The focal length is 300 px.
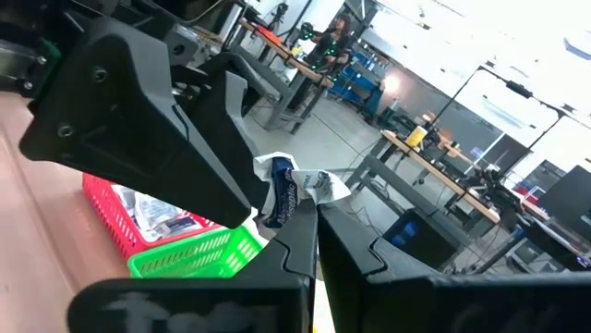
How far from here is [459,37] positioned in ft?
14.12

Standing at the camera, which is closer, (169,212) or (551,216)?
(169,212)

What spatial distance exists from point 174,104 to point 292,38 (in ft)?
11.92

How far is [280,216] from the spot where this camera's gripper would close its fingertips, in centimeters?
1.9

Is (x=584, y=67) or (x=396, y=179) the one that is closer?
(x=396, y=179)

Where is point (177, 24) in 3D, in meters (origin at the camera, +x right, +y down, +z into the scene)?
(-0.057, -0.067, 0.145)

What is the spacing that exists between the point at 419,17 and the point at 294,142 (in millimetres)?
2980

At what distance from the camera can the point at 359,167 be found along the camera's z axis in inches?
126.17

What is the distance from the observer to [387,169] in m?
2.95

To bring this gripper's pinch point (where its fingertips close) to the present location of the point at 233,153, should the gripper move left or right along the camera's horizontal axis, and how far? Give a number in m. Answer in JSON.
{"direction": "left", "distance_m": 0.042}

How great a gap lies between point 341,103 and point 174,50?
5.70m

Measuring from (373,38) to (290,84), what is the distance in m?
2.50

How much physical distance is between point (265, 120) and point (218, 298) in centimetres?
366.3

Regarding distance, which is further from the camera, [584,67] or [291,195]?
[584,67]

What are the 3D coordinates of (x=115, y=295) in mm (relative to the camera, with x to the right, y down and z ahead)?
(-21, 15, 34)

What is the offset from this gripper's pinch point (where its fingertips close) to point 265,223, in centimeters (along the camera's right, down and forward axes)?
(-2.2, 0.6, 1.2)

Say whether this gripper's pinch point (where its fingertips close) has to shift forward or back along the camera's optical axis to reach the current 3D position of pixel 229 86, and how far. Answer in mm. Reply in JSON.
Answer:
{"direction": "forward", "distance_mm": 53}

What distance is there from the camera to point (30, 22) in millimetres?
97

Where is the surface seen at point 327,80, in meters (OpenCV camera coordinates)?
(0.389, -0.973, 3.521)

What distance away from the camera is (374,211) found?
10.900 ft

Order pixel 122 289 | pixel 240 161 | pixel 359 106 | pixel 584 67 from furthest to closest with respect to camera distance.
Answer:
1. pixel 359 106
2. pixel 584 67
3. pixel 240 161
4. pixel 122 289

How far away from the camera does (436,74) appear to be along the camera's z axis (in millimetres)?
4555

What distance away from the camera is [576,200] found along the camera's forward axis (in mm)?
2451

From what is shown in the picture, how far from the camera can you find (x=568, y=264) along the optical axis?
2608 mm

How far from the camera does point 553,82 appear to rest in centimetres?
359.9

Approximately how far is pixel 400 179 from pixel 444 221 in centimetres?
52.9

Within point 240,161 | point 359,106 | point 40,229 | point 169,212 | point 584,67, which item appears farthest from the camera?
point 359,106
